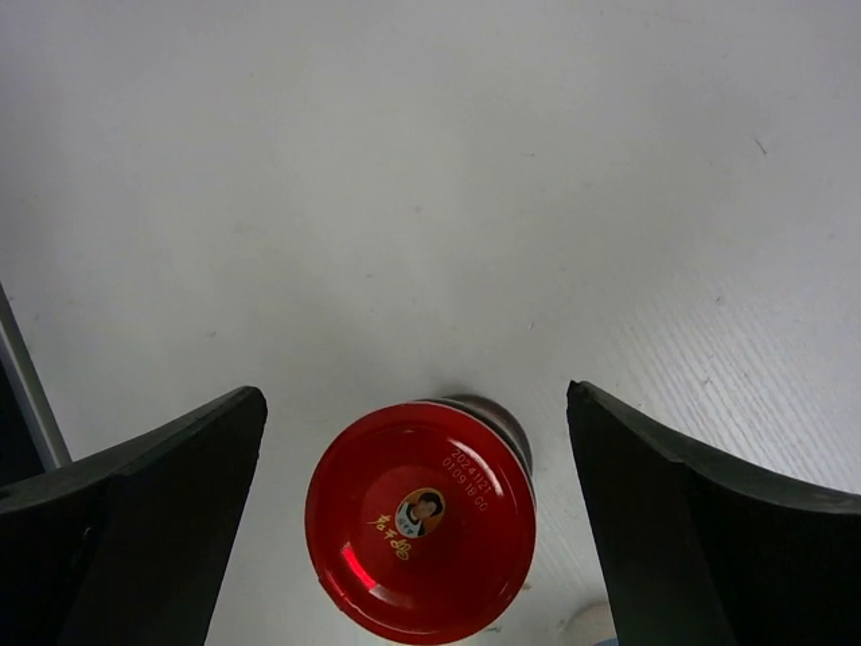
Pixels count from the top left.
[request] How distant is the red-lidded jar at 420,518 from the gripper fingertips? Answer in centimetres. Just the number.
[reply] 3.4
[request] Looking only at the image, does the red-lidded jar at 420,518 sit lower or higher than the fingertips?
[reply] lower
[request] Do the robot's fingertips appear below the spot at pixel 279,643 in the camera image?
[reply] no
